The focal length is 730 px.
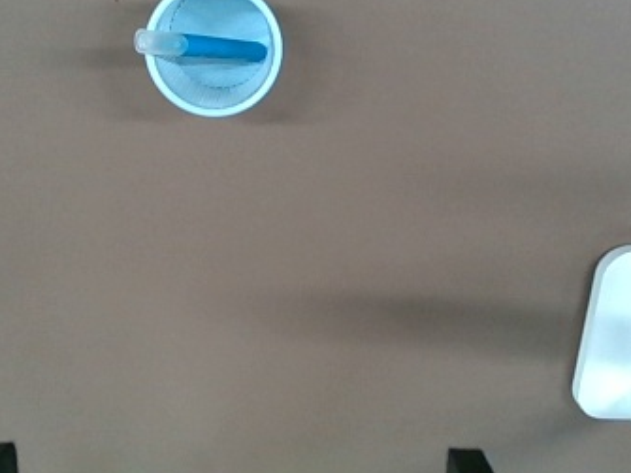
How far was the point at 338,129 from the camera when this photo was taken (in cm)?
59.4

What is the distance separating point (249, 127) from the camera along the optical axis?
58.7 cm

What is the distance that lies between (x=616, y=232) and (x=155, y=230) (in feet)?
1.310

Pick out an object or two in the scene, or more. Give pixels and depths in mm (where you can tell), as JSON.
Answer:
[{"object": "marker", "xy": [219, 48], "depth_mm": 510}, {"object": "cup", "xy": [226, 87]}]

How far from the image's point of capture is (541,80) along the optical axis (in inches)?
23.35

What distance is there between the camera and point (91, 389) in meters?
0.658

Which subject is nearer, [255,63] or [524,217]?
[255,63]

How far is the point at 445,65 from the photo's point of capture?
1.910 ft

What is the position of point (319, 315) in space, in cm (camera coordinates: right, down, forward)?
(0.3, 6.9, 65.0)

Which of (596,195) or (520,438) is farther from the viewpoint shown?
(520,438)

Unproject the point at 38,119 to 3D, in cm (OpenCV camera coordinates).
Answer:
(-22.2, -9.4, 57.1)

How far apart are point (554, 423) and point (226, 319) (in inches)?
12.95

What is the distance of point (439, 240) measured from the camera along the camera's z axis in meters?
0.635

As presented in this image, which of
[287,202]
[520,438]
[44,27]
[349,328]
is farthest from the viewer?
[520,438]

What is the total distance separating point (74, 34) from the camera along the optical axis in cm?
55.1

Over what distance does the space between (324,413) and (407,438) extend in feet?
0.276

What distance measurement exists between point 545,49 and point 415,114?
115 mm

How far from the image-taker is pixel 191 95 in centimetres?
51.2
